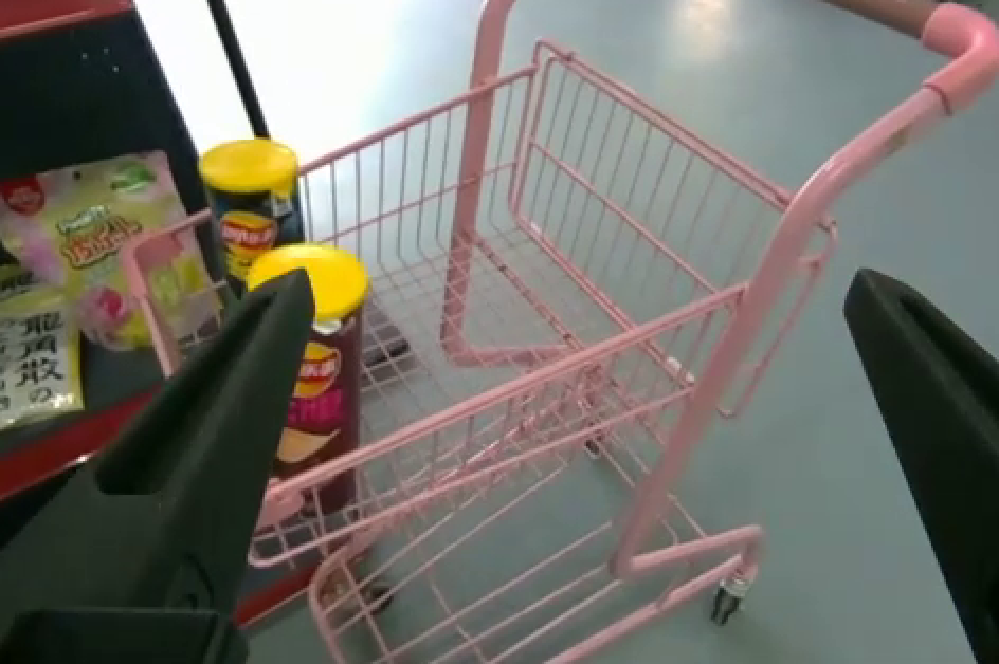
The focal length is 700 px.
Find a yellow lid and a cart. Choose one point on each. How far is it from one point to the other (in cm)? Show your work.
Yellow lid: pixel (244, 166), depth: about 49.5 cm
Cart: pixel (593, 235), depth: about 163.2 cm
Difference in the image plane: about 37.7 cm
Depth difference = 163.2 - 49.5 = 113.7 cm
Straight-line distance = sqrt(difference in the image plane^2 + depth difference^2) = sqrt(37.7^2 + 113.7^2) = 119.8 cm
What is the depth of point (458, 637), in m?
1.032
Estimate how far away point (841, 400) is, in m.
1.385
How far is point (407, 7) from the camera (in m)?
2.597
